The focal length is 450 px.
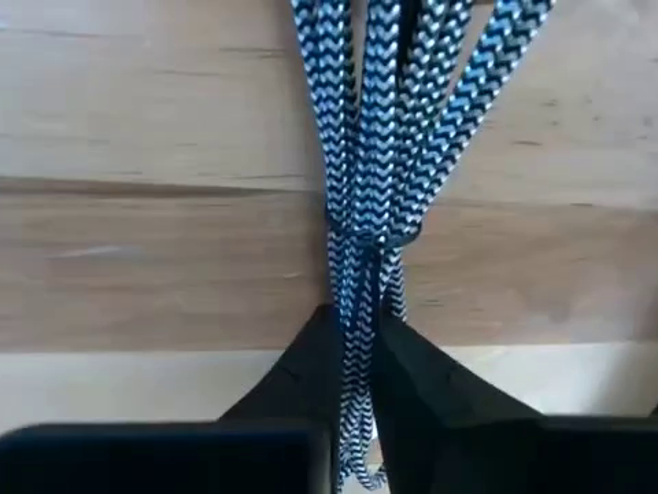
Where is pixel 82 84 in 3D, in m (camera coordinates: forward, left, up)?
(0.070, 0.040, 0.026)

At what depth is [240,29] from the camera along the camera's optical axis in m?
0.070

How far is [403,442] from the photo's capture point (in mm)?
72

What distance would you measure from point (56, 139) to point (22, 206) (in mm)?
15

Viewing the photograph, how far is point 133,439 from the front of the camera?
0.112 ft

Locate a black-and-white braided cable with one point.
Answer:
(383, 124)

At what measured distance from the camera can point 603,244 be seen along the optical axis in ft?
0.354

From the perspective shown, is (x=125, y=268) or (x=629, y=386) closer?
(x=125, y=268)

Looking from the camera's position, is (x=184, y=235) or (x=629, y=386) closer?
(x=184, y=235)

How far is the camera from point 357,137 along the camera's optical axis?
8.2 centimetres

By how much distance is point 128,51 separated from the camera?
69 mm

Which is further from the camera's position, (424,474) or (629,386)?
(629,386)

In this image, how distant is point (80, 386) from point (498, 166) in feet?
0.342

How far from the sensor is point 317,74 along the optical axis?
0.075 m

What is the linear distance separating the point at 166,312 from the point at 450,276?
0.210 ft

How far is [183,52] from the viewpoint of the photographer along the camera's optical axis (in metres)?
0.070

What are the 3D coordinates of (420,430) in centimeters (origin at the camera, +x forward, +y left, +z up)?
(6.4, -1.3, -2.6)

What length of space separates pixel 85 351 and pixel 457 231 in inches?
3.37
